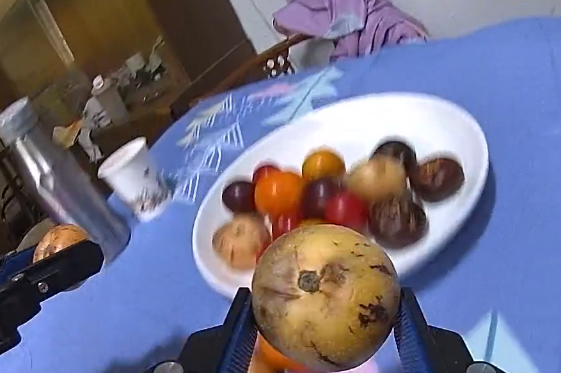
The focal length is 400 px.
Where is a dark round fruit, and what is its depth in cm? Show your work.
Pixel: (436, 179)
Edges: (412, 187), (463, 170)
Span in pixels = √((463 - 412)² + (187 - 170)²) = 54 px
Actual span ≈ 4.1 cm
Distance from the camera = focal length · actual span / span in pixels = 400 · 4.1 / 54 = 30.4 cm
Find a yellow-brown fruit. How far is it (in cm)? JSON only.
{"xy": [325, 286], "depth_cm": 10.3}
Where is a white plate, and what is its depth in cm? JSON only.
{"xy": [432, 124], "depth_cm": 34.7}
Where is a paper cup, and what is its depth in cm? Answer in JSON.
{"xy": [130, 174], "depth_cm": 42.1}
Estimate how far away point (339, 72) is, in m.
0.564
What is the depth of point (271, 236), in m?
0.307
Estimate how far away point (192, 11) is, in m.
1.204
